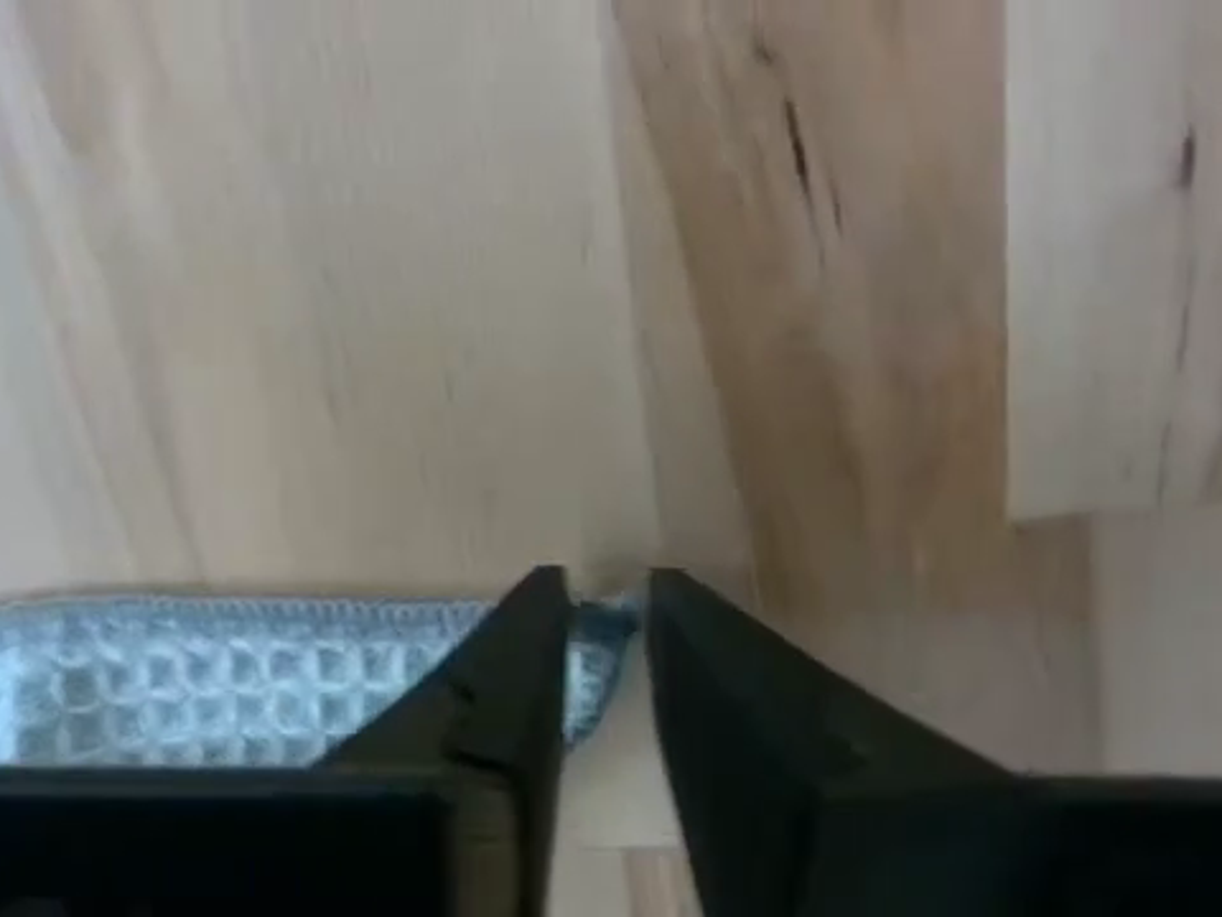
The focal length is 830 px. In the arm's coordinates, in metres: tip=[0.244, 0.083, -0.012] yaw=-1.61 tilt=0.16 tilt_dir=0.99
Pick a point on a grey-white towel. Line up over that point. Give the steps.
Grey-white towel: pixel (607, 620)
Spot straight below the gripper: (624, 590)
Error right in the picture ≈ -0.002 m
Error up in the picture ≈ -0.004 m
Picture right, in the arm's axes = (cos(yaw), sin(yaw)) = (cos(-1.61), sin(-1.61)) = (-0.039, -0.999)
Picture up, in the arm's axes = (-sin(yaw), cos(yaw)) = (0.999, -0.039)
Move = error right × picture right + error up × picture up = -0.002 × (-0.039, -0.999) + (-0.004) × (0.999, -0.039) = (-0.004, 0.002) m
Target = tip + move = (0.244, 0.083) + (-0.004, 0.002) = (0.240, 0.085) m
Length of the move = √((-0.004)² + 0.002²) = 0.004 m
Lined up before moving (within 0.02 m)? 0.004 < 0.02, so yes
